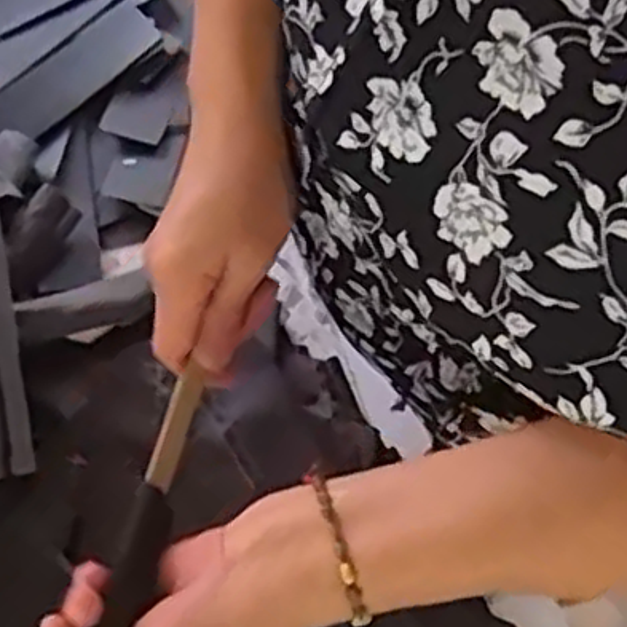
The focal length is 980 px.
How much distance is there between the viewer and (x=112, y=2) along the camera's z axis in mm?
757

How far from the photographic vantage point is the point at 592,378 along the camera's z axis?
300mm

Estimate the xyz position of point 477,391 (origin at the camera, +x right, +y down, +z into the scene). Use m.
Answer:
(0.078, 0.037, 0.467)

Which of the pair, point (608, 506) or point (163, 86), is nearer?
point (608, 506)

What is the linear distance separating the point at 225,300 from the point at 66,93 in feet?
1.111

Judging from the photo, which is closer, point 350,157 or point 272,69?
point 350,157

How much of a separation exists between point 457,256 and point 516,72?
6.2 cm

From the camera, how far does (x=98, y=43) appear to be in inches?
29.36

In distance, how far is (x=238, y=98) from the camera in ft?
1.489

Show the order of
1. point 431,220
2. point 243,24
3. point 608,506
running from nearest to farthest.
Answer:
point 431,220 → point 608,506 → point 243,24

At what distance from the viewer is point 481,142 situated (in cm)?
29.0

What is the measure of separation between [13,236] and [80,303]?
6.2 cm

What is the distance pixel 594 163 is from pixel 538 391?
0.083 meters

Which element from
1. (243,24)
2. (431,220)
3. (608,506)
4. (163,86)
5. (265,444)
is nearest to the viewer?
(431,220)

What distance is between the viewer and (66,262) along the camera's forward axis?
0.691m

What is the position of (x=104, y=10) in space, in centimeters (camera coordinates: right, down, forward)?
(-15.9, -23.0, 75.5)

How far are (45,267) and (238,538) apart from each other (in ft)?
1.059

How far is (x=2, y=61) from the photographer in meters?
0.734

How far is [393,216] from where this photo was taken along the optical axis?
1.082 feet

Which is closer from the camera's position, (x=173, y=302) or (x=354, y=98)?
(x=354, y=98)

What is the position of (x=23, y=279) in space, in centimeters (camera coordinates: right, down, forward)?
(-19.9, -2.3, 66.5)

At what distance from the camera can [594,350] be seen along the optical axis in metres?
0.295
